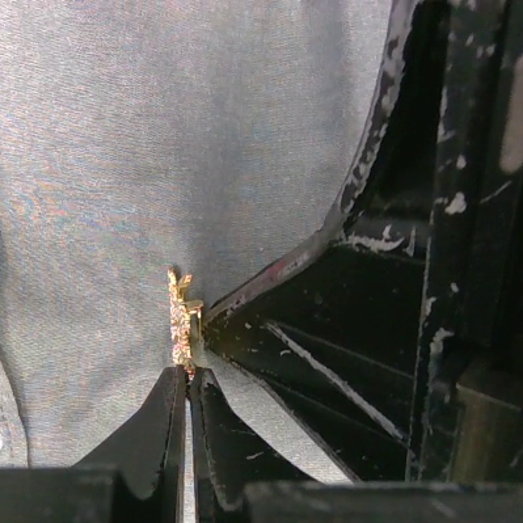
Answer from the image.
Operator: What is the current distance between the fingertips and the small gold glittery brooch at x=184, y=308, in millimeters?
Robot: ~25 millimeters
